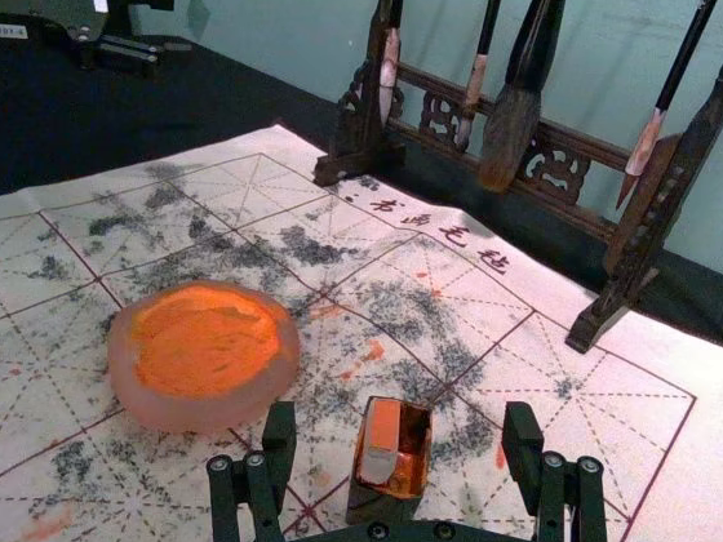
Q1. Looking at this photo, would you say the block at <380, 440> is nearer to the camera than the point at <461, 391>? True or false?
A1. true

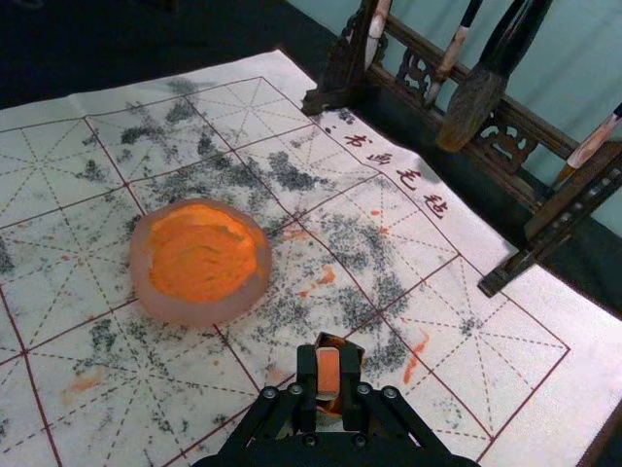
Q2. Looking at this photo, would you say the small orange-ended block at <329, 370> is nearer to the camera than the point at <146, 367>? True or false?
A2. true

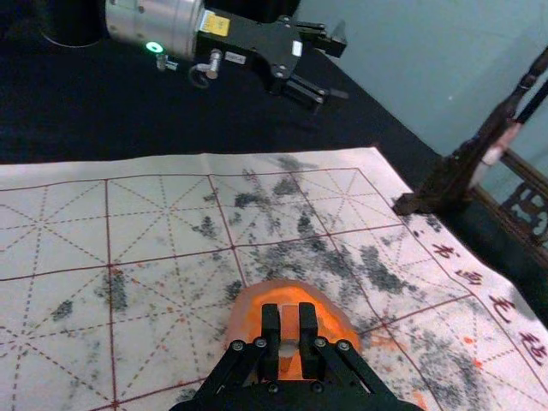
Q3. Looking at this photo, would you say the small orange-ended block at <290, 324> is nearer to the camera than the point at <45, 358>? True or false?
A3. true

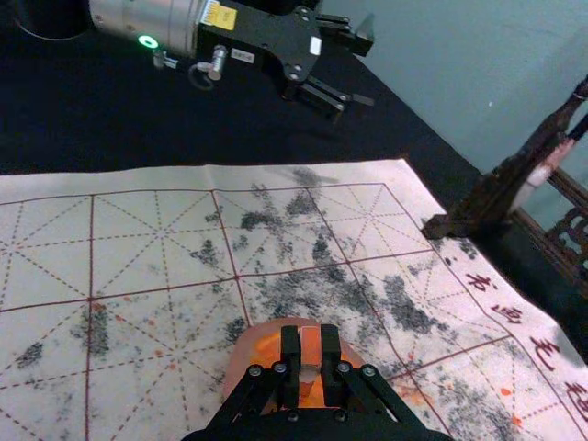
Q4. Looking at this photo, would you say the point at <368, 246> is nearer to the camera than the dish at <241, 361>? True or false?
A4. false

